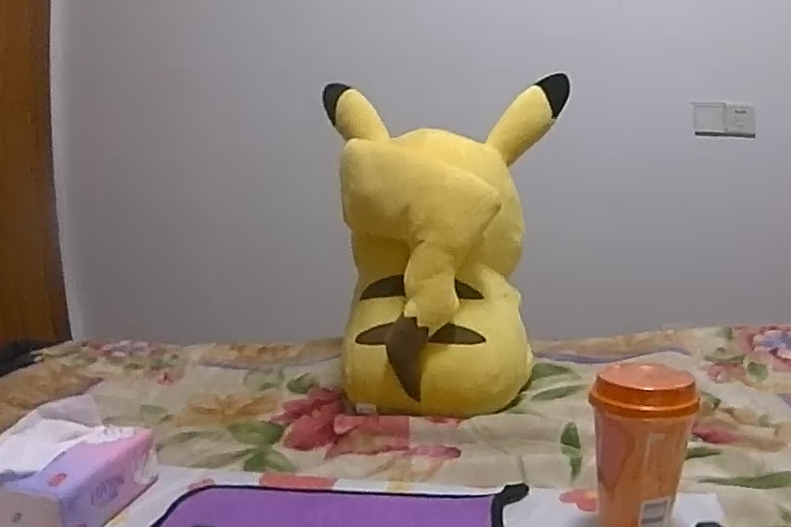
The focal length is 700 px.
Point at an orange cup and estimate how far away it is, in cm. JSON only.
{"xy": [645, 406], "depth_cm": 47.1}
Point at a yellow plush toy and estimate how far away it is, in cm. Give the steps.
Pixel: (436, 342)
Opposite edges: (448, 132), (461, 415)
Apparent size = sqrt((461 - 448)^2 + (415 - 132)^2) = 283 px
Physical size: about 35.8 cm
Depth = focal length * physical size / apparent size = 700 * 35.8 / 283 = 88.6 cm
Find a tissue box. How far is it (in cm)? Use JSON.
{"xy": [61, 504], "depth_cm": 48.8}
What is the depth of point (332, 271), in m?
1.898
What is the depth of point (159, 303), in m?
1.979
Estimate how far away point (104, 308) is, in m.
2.004
